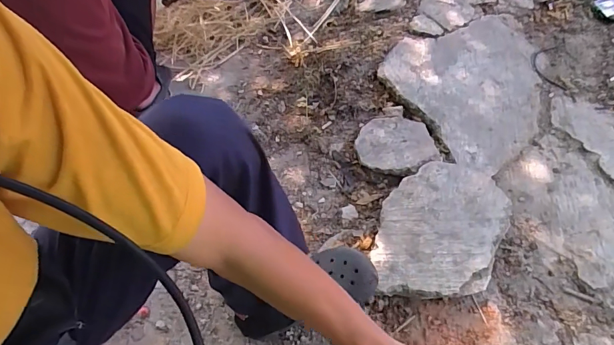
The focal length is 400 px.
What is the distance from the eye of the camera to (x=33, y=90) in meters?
0.236

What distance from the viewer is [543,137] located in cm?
105.7

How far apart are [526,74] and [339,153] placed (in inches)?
24.93

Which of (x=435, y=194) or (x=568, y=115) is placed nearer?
(x=435, y=194)

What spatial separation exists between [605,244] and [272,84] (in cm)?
98.9

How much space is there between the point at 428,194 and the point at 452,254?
0.150 m

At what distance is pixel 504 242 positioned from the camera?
0.882 metres

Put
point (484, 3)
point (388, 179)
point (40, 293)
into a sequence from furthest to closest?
point (484, 3) → point (388, 179) → point (40, 293)

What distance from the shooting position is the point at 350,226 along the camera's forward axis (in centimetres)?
94.3

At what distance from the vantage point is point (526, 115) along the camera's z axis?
110.1 centimetres

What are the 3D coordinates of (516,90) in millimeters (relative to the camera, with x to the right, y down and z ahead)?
(607, -238, 1156)

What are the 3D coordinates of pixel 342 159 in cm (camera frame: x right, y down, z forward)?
(9.4, -3.4, 104.7)

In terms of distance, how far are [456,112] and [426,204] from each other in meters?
0.340

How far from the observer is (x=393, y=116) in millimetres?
1115

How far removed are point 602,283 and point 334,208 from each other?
58.0 cm

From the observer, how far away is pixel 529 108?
1118 mm

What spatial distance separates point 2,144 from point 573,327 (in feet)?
3.076

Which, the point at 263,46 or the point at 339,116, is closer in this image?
the point at 339,116

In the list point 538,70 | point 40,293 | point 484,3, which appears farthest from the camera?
point 484,3

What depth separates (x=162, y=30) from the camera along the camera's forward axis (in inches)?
63.96

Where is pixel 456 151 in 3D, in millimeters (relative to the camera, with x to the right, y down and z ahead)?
(384, -54, 1030)

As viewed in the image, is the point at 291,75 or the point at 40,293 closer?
the point at 40,293

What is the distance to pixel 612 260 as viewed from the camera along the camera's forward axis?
0.850m
